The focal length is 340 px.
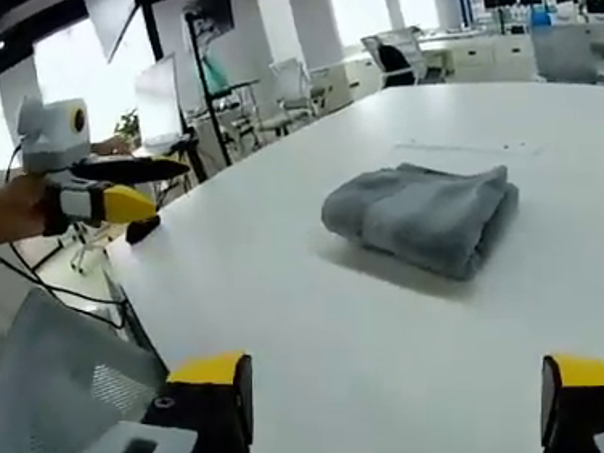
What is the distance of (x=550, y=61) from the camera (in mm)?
1644

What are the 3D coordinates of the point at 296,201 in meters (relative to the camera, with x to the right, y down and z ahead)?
(-0.010, -0.042, 0.583)

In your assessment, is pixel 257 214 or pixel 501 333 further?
pixel 257 214

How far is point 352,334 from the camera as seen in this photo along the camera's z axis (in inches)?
11.65

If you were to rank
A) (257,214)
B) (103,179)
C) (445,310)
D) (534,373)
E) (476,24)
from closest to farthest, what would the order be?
(534,373) < (445,310) < (103,179) < (257,214) < (476,24)

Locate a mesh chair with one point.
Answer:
[58, 395]

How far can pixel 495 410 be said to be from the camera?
18.2cm

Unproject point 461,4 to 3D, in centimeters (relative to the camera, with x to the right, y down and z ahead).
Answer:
(293.2, -450.0, 518.4)

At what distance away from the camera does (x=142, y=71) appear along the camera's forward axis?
0.990 metres

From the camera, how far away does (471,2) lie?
4.969 metres

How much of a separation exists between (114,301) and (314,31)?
461.0cm

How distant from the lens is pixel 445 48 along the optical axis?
2.567 m

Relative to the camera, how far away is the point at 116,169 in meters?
0.329

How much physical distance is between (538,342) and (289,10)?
4.757 metres

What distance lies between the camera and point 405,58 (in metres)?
2.549

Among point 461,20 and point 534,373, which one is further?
point 461,20

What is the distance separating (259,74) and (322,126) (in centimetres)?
444.3

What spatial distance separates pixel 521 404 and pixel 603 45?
102.79 inches
